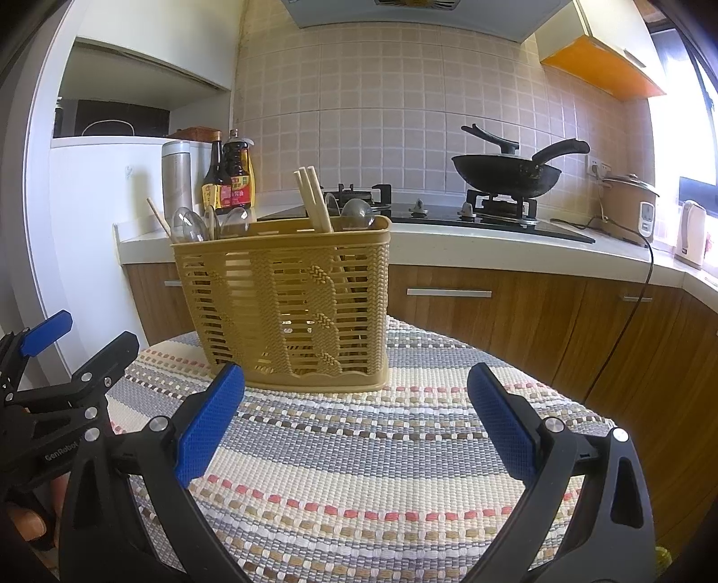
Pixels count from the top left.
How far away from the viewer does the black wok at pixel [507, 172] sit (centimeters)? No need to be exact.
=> Depth: 52 cm.
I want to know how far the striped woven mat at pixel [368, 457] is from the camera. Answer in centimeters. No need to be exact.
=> 18 cm.
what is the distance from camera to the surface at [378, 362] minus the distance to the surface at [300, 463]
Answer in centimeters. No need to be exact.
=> It's 6 cm farther away.
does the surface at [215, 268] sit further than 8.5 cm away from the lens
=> Yes
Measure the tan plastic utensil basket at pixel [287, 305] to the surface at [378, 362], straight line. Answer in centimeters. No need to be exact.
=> Around 9 cm.
